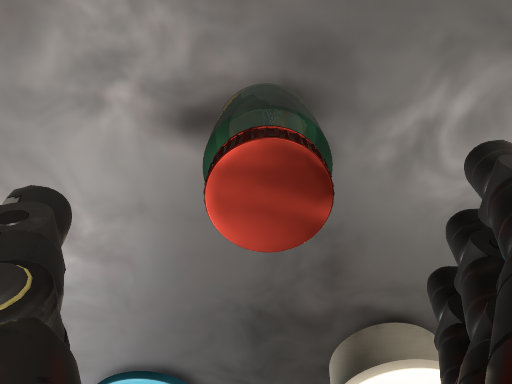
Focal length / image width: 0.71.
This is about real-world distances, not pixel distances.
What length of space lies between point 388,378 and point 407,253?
9.6 centimetres

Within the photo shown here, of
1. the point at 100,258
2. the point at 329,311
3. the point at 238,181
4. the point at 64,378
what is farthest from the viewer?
the point at 329,311

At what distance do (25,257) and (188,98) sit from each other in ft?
0.521

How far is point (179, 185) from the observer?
271 mm

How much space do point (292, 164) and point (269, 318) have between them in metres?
0.212

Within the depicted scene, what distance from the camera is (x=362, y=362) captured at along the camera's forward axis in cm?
30.1

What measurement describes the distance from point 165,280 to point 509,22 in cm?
30.1

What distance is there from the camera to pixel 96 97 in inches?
9.58

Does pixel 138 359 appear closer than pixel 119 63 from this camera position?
No

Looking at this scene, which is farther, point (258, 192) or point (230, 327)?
point (230, 327)

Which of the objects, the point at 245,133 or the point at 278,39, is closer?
the point at 245,133

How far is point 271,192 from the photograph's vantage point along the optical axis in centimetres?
16.1

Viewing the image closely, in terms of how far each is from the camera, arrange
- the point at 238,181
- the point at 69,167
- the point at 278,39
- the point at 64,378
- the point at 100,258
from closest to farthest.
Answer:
the point at 64,378 → the point at 238,181 → the point at 278,39 → the point at 69,167 → the point at 100,258

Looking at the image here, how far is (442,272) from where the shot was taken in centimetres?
16.8

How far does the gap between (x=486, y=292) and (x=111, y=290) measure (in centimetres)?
28.5

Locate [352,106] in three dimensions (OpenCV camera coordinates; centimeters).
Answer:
(6.4, -5.7, 24.4)

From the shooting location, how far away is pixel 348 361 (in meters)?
0.314

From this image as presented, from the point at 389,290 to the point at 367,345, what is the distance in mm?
50

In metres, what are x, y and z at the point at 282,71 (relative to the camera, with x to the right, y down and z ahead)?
(0.017, -0.077, 0.235)

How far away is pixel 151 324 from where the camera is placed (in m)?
0.332

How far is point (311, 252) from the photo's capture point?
0.296 meters

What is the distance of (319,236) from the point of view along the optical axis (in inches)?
11.39

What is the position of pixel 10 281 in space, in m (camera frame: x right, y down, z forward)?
(-0.061, 0.022, 0.092)
